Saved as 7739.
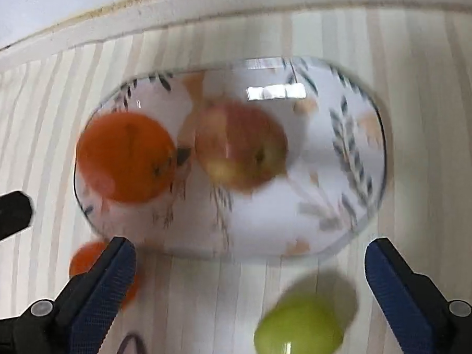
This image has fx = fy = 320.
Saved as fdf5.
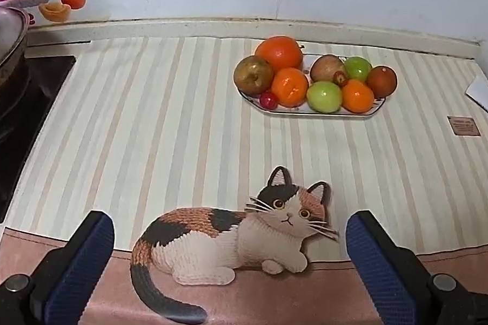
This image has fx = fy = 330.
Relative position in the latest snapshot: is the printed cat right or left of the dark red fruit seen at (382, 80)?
Left
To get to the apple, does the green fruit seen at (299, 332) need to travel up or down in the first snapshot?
Up
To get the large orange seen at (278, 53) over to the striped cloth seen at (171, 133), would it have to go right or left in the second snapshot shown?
Left
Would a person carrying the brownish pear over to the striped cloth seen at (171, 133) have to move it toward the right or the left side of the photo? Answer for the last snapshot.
Left
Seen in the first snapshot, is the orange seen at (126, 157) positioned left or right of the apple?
Left
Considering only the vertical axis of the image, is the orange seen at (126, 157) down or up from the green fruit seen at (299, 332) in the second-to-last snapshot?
Up
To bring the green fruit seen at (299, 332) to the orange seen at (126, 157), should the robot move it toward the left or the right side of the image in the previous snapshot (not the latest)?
Left
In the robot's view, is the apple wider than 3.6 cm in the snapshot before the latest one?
Yep
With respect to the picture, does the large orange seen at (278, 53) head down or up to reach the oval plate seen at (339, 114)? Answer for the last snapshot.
Down
